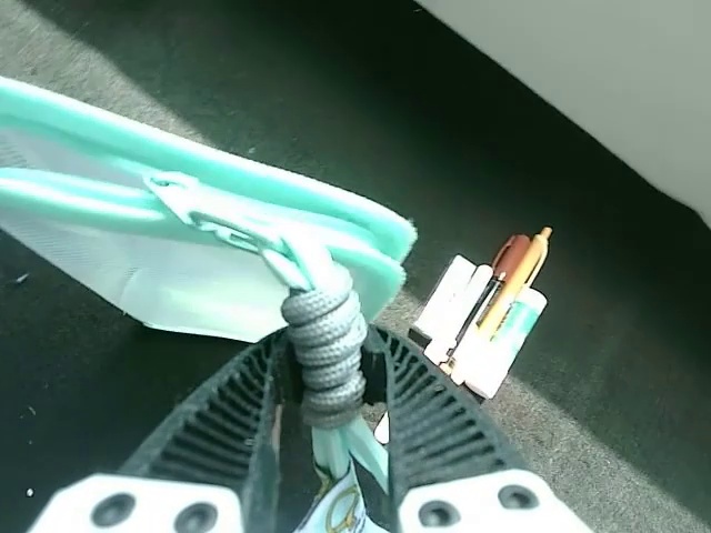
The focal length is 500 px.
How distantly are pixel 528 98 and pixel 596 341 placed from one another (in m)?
0.207

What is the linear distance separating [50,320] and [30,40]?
0.731 ft

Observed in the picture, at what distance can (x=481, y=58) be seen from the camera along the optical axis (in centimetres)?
43.4

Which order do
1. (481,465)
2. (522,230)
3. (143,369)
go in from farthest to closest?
(522,230) → (143,369) → (481,465)

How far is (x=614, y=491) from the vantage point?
1.154ft

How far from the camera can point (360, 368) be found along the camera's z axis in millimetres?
125

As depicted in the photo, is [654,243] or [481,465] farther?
[654,243]

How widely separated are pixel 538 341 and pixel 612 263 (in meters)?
0.095

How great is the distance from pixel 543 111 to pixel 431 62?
10.3cm

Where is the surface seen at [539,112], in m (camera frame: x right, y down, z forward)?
(0.160, -0.123, 0.428)

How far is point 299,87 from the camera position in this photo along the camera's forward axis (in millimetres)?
402

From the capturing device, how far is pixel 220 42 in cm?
40.1

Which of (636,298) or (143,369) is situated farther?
(636,298)

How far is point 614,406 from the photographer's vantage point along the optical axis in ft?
1.215

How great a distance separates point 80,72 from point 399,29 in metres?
0.253

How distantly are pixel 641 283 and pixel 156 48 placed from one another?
0.422m

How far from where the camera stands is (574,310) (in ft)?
1.269

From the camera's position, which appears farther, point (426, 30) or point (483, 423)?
point (426, 30)

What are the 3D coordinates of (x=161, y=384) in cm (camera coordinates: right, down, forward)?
(-10.6, 7.1, 28.7)

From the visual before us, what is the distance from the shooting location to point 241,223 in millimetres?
125

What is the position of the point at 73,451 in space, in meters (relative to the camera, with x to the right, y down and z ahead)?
(-0.143, 0.100, 0.263)

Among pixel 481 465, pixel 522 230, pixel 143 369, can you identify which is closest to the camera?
pixel 481 465

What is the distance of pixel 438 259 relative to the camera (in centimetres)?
37.6
